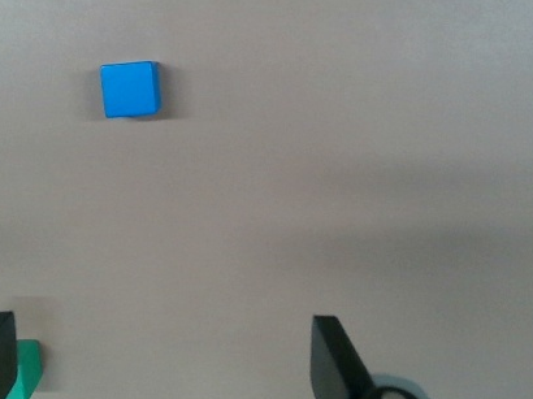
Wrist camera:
After releasing the blue block @ (x=128, y=83), which way in the camera image should the wrist move to get to the green cube @ (x=30, y=367), right or left? left
If the robot clears objects from right to left in the image, which does it pick first, the blue block @ (x=128, y=83) or the green cube @ (x=30, y=367)? the blue block
When a scanner sweeps this picture from top to bottom, does it reach the blue block @ (x=128, y=83) later than the green cube @ (x=30, y=367)? no
